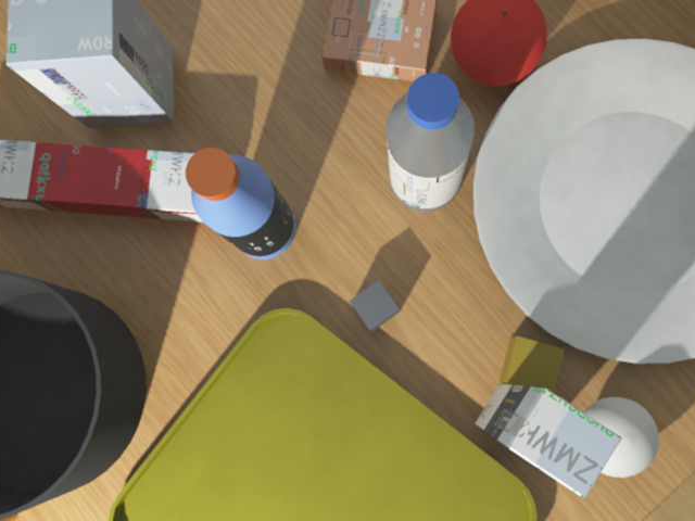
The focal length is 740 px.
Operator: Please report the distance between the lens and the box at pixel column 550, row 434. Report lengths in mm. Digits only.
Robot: 375
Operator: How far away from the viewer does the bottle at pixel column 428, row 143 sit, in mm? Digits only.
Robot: 453
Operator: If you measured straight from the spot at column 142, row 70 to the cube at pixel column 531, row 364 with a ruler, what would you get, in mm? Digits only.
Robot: 361
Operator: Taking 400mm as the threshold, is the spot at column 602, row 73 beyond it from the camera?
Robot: Yes.
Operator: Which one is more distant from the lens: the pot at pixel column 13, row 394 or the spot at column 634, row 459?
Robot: pot at pixel column 13, row 394
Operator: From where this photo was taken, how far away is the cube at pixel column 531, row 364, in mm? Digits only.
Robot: 538
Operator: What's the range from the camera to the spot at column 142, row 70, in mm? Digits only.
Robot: 555
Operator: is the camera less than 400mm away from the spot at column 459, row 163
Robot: No.
